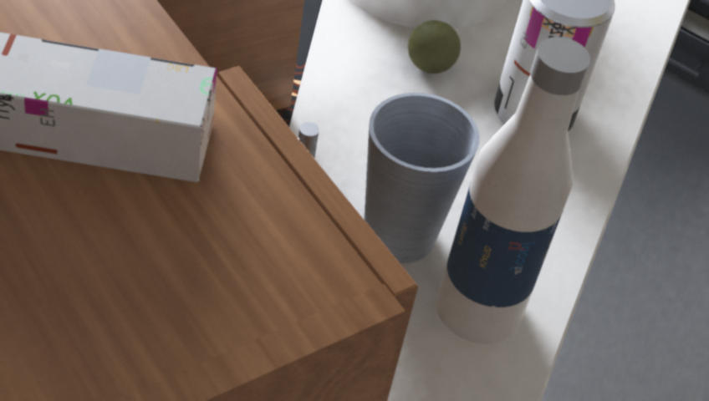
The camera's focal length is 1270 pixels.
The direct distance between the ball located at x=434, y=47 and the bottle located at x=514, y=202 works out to 28.0 centimeters.
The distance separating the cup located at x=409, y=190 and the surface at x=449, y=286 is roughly 7.0 centimeters.
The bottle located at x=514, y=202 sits 75.5 centimeters from the camera.
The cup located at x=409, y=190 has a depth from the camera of 82.8 centimeters.
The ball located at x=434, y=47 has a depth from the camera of 100.5 centimeters.
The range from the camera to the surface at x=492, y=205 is 76.6 centimeters.
